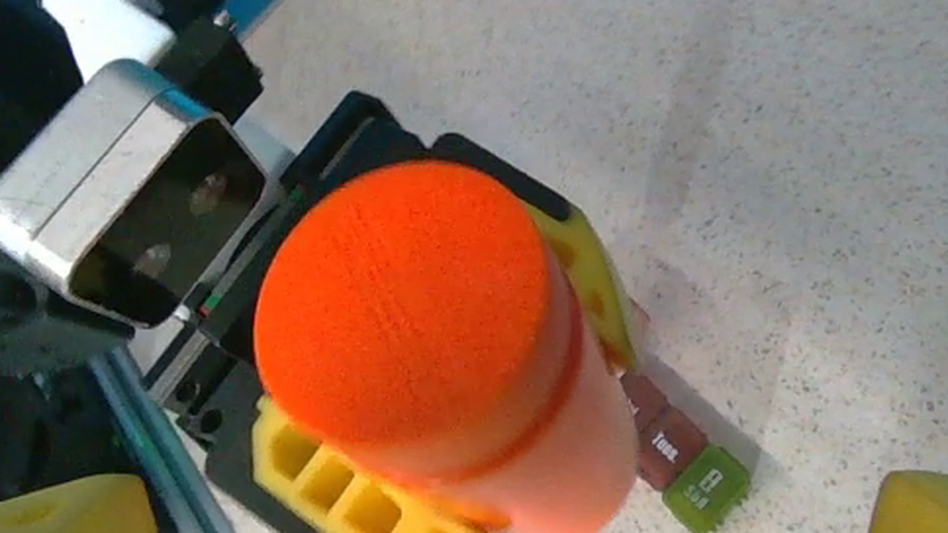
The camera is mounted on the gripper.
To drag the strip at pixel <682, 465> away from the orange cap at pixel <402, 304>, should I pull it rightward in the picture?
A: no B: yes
B: yes
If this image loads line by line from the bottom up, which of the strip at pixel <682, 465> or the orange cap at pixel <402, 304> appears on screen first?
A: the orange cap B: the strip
B: the strip
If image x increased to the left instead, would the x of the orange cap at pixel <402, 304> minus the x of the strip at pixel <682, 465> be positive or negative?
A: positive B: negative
A: positive
